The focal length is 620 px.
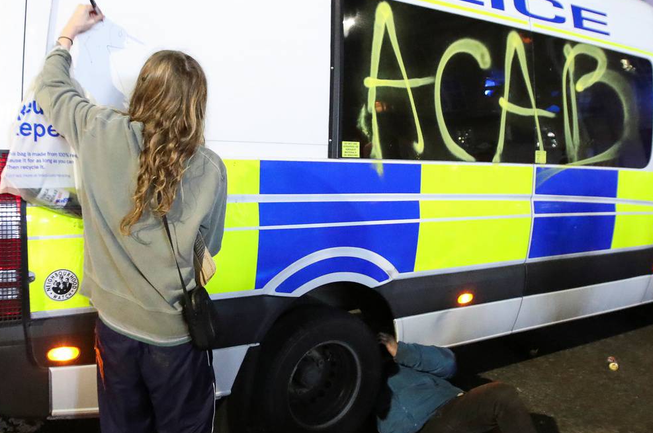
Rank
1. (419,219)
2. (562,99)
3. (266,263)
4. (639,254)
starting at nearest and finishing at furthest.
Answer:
(266,263) → (419,219) → (562,99) → (639,254)

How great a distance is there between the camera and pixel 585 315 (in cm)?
461

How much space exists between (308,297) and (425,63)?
141 centimetres

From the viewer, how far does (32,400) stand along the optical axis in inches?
95.2

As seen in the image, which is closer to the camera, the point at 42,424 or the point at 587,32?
the point at 42,424

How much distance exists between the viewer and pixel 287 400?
119 inches

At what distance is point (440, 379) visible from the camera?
3.14 m

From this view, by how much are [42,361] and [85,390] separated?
0.23m

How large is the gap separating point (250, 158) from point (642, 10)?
3756 mm

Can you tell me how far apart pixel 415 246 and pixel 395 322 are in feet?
1.42

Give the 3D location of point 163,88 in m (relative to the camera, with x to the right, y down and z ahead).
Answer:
(-0.52, -0.40, 1.93)

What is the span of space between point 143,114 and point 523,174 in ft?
8.87

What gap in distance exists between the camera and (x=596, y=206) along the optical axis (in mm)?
4501

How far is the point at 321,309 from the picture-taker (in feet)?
10.2

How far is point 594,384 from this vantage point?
4438mm

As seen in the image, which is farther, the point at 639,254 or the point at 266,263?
the point at 639,254

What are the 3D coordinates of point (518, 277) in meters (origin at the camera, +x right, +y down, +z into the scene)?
(1.23, 0.39, 4.05)

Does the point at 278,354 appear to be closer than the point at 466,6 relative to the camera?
Yes

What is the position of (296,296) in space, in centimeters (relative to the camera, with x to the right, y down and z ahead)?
(-15, 38, 297)

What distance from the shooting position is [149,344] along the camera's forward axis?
203 centimetres

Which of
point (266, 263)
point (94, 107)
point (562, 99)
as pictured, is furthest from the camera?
point (562, 99)

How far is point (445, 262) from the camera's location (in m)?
3.59

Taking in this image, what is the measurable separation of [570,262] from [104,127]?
348cm
